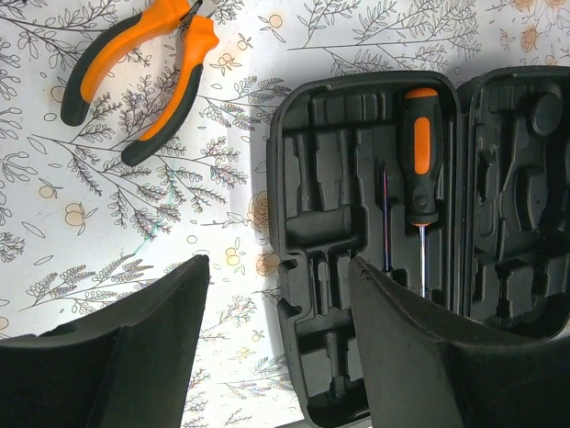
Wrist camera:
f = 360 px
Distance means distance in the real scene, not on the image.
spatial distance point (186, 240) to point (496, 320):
11.2 inches
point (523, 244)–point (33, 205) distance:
15.6 inches
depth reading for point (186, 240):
9.2 inches
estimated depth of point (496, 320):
12.7 inches
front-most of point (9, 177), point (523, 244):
point (9, 177)
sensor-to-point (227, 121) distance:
9.0 inches
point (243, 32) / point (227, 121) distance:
2.2 inches
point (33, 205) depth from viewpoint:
7.8 inches
